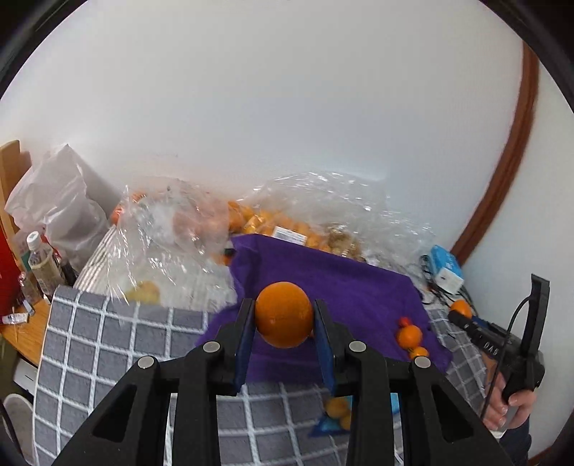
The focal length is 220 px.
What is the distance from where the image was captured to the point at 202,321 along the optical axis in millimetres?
242

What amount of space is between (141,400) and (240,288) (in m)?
0.202

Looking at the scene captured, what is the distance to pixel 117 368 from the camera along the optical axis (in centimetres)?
15.7

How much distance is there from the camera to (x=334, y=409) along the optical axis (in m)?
0.189

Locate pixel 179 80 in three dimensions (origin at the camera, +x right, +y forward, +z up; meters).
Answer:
(-0.189, 0.280, 0.307)

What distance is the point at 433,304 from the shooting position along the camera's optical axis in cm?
41.8

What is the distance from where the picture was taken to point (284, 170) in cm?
42.2

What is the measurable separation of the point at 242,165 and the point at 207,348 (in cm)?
39.1

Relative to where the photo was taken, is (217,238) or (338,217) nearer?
(217,238)

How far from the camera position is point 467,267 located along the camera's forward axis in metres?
0.572

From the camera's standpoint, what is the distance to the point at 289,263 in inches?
14.11

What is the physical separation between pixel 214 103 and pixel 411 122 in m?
0.408

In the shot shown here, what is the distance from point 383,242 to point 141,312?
18.00 inches

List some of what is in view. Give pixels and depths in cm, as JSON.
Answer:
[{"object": "grey checked sheet", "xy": [107, 344], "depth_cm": 16.8}, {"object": "purple cloth", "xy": [344, 283], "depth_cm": 37.6}]

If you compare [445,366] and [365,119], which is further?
[365,119]

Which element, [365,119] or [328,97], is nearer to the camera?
[328,97]

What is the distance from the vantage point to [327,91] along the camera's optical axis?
32.8 centimetres

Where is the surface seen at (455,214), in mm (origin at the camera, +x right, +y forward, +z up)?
(537, 534, 107)
